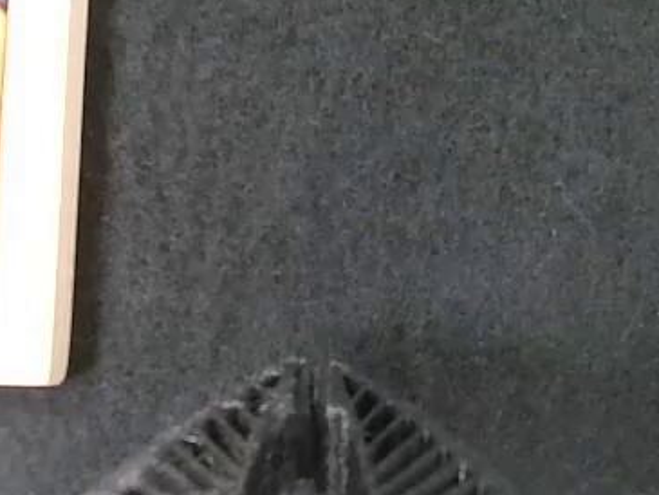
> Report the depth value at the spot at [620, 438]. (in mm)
From the lens, the spot at [620, 438] is about 157 mm away.
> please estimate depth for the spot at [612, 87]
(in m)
The spot at [612, 87] has a depth from the camera of 0.162 m.
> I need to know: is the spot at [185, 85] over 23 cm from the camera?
no
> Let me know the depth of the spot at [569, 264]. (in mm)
From the lens, the spot at [569, 264] is about 160 mm away.
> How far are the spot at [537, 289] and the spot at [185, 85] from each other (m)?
Straight-line distance, the spot at [537, 289] to the spot at [185, 85]: 0.080 m.
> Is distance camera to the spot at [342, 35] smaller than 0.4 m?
yes
